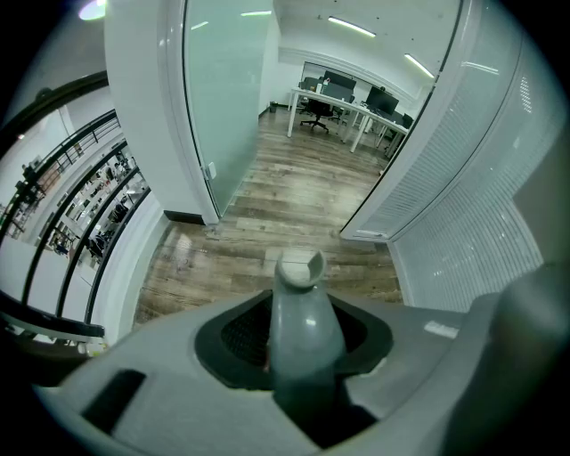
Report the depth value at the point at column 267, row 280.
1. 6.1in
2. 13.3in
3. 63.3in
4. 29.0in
4.
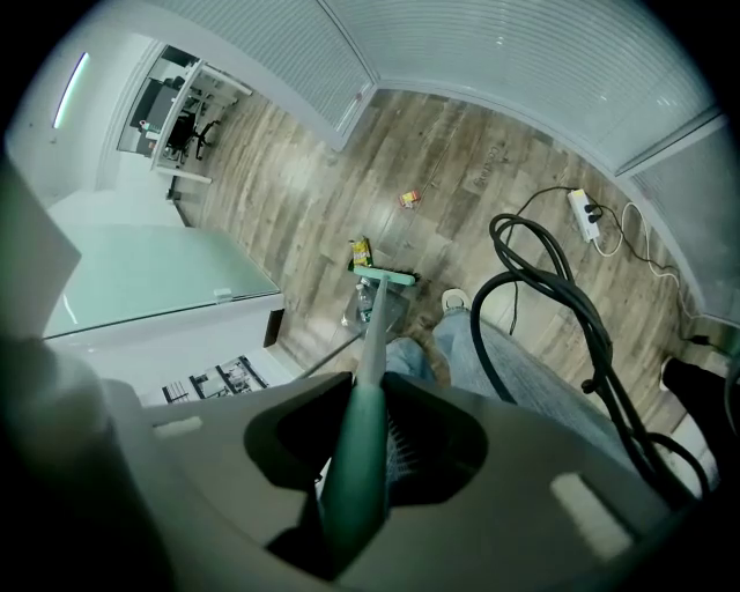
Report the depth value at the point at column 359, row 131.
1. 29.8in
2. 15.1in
1.
